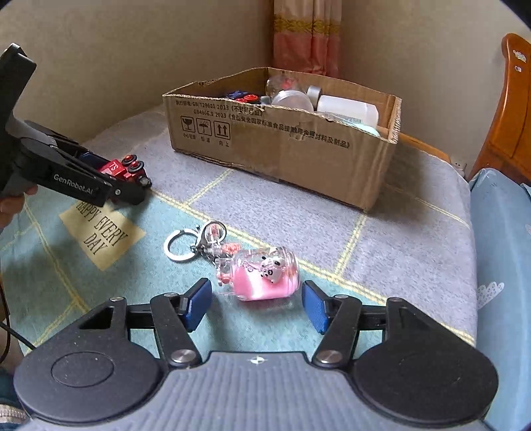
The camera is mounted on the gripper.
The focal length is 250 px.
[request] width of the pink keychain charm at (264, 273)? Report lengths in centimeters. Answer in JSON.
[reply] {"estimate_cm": 2.9}
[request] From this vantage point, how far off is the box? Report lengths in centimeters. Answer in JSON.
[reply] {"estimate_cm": 20.6}
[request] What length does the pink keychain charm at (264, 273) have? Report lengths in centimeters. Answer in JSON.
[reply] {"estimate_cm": 4.7}
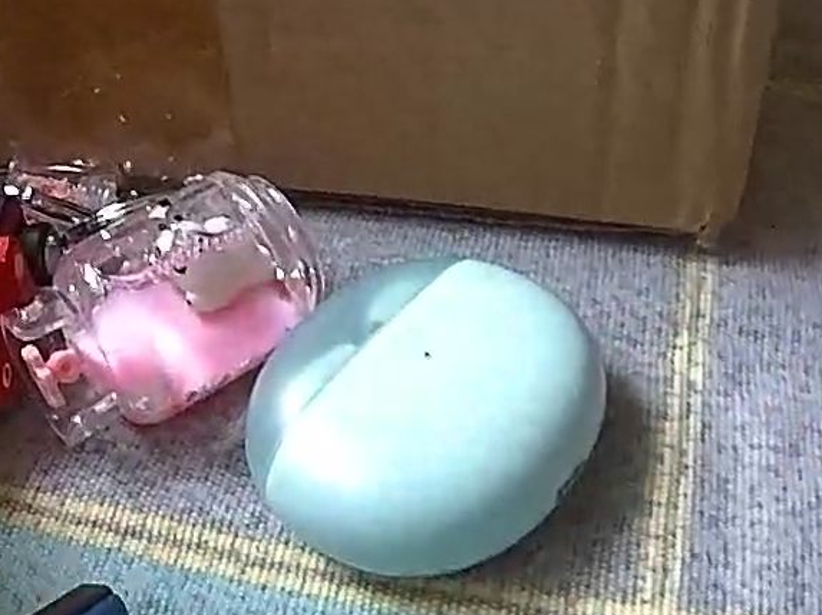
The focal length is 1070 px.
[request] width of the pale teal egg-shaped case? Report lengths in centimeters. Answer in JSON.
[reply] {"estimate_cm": 5.5}
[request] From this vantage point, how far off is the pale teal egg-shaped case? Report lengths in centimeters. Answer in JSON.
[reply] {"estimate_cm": 15.1}
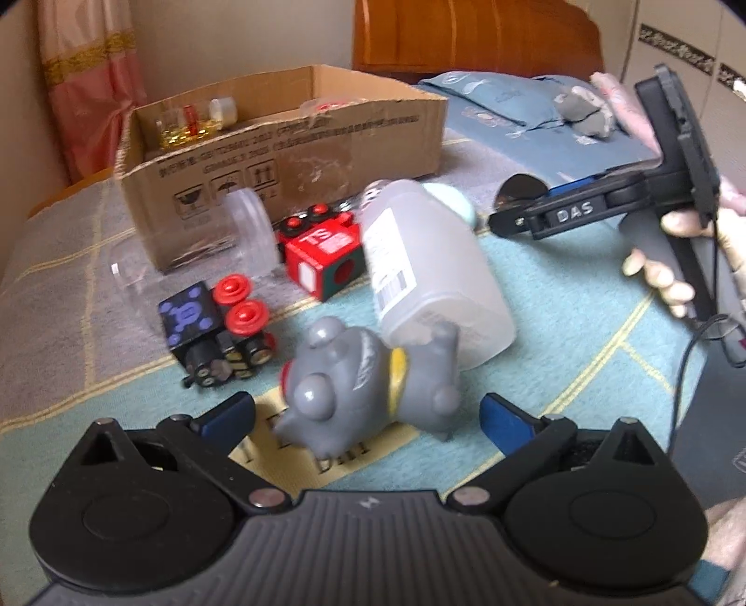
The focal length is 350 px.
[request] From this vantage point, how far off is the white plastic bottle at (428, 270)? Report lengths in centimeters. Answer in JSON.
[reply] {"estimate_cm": 13.2}
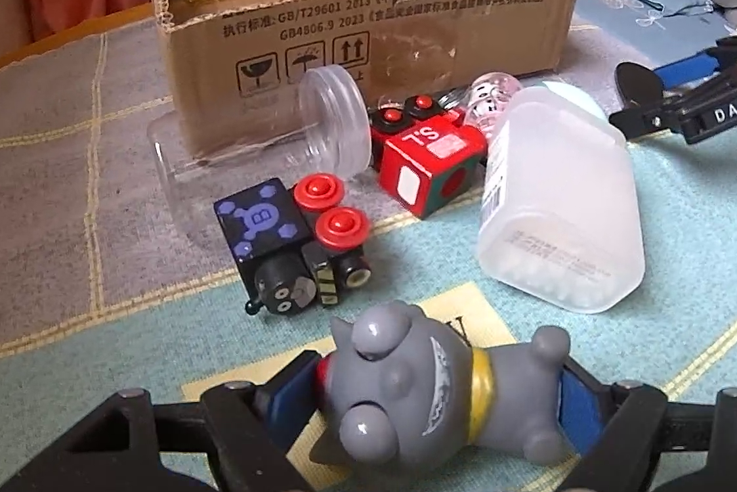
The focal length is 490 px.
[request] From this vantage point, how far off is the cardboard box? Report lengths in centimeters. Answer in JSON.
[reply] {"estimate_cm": 22.2}
